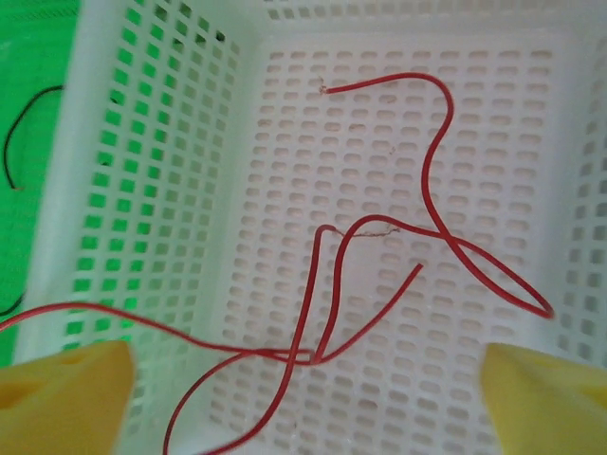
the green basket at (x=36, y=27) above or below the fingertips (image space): above
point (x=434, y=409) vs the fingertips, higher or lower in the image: lower
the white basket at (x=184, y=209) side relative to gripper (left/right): left
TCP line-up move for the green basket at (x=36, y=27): left by 23.1 centimeters / up by 8.3 centimeters
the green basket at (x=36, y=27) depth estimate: 31.6 centimeters
